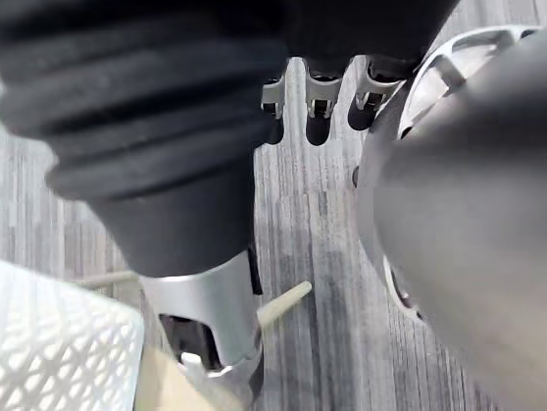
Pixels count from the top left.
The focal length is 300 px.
If I'm looking through this camera, how far away is the point at (118, 25), in mm? No need to be exact. Digits only. Answer: 42
If I'm looking through this camera, how far away is the point at (227, 376), in mm? No need to be exact. Digits only. Answer: 73
If I'm looking through this camera, how far away is the point at (478, 279), in mm? No need to be exact. Digits only. Answer: 61
